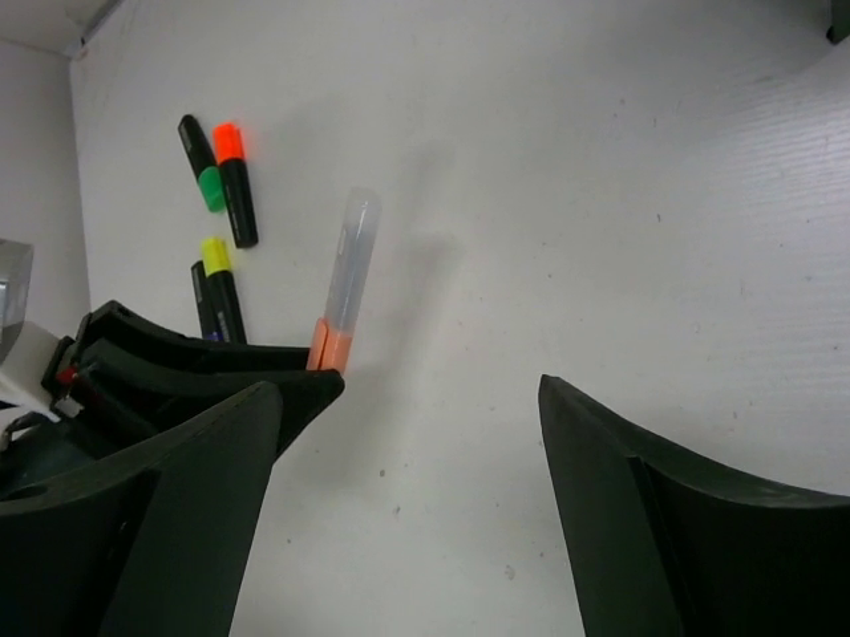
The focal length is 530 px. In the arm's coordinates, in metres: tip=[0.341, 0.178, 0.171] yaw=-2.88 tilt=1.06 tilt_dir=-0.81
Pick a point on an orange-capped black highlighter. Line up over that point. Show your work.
Orange-capped black highlighter: at (229, 138)
Going straight down, the gripper lands at: (607, 359)
Error right in the image ≈ -0.308 m
Error up in the image ≈ 0.175 m
Image right, in the arm's axes = (cos(yaw), sin(yaw)) = (cos(-2.88), sin(-2.88)) = (-0.966, -0.259)
Image up, in the arm's axes = (-sin(yaw), cos(yaw)) = (0.259, -0.966)
Move = error right · image right + error up · image up = -0.308 · (-0.966, -0.259) + 0.175 · (0.259, -0.966) = (0.343, -0.089) m
Target = tip + move = (0.341, 0.178) + (0.343, -0.089) = (0.684, 0.089) m
Distance to move = √(0.343² + (-0.089)²) = 0.354 m
Lined up to begin with (within 0.02 m)? 0.354 ≥ 0.02, so no
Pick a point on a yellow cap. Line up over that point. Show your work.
Yellow cap: at (214, 248)
Going straight down, the gripper lands at: (607, 359)
Error right in the image ≈ -0.344 m
Error up in the image ≈ 0.086 m
Image right, in the arm's axes = (cos(yaw), sin(yaw)) = (cos(-2.88), sin(-2.88)) = (-0.966, -0.259)
Image up, in the arm's axes = (-sin(yaw), cos(yaw)) = (0.259, -0.966)
Move = error right · image right + error up · image up = -0.344 · (-0.966, -0.259) + 0.086 · (0.259, -0.966) = (0.355, 0.006) m
Target = tip + move = (0.341, 0.178) + (0.355, 0.006) = (0.696, 0.184) m
Distance to move = √(0.355² + 0.006²) = 0.355 m
Lined up to begin with (within 0.02 m)? 0.355 ≥ 0.02, so no
